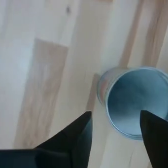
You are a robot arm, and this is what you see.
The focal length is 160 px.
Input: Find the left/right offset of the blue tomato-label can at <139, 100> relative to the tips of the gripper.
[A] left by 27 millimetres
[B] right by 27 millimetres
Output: B
